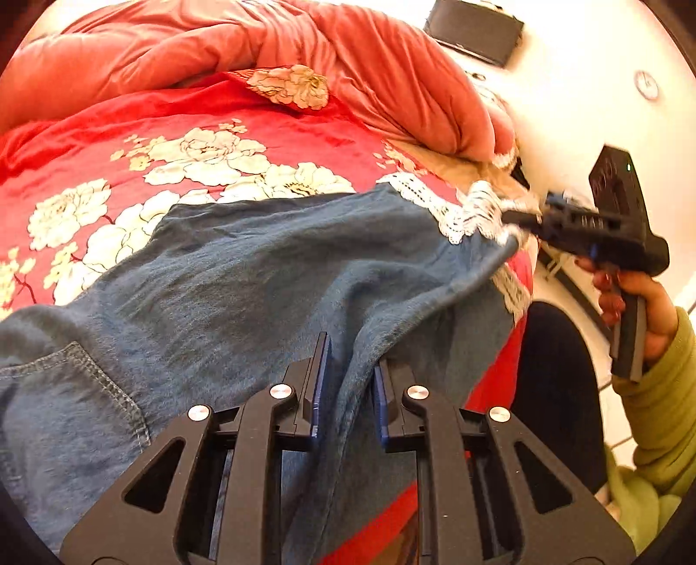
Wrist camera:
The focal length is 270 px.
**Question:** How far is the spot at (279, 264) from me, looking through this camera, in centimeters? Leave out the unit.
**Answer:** 16

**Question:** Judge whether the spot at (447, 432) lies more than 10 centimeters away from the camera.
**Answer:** no

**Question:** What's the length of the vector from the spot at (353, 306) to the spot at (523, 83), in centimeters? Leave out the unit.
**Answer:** 214

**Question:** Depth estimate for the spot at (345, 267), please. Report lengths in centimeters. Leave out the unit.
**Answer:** 18

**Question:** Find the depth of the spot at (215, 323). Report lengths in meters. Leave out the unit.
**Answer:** 0.12

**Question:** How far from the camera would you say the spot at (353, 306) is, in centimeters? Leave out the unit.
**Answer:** 15

